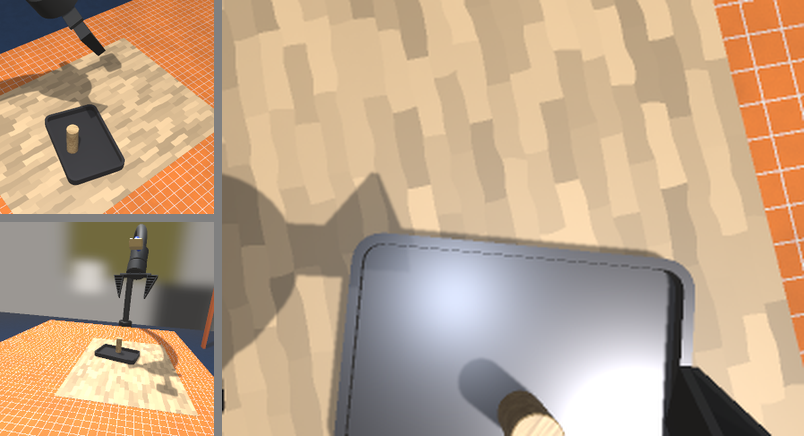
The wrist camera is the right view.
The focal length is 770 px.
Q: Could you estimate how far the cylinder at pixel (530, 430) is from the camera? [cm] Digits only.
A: 30.5
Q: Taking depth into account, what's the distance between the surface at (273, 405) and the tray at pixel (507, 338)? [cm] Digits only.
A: 11.5
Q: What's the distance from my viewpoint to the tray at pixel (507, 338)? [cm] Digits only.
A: 36.5
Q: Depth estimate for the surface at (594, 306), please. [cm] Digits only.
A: 37.0
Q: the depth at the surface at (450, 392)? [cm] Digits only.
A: 36.0
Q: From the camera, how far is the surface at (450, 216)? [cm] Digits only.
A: 36.9
